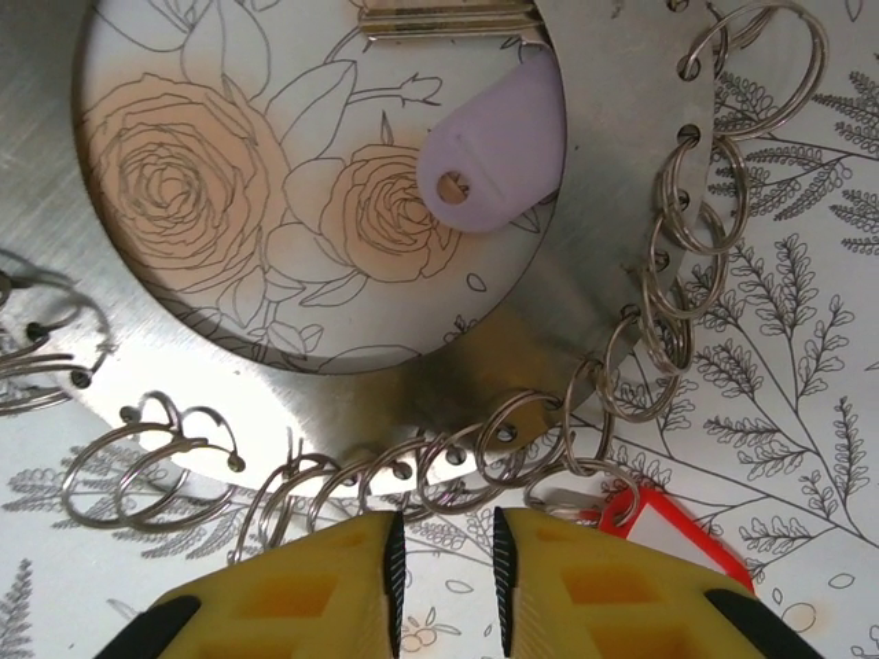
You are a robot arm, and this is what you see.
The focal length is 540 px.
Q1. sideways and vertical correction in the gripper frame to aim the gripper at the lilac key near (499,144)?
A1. Right 10 millimeters, then up 60 millimeters.

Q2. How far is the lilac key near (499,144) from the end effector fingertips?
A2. 71 millimeters.

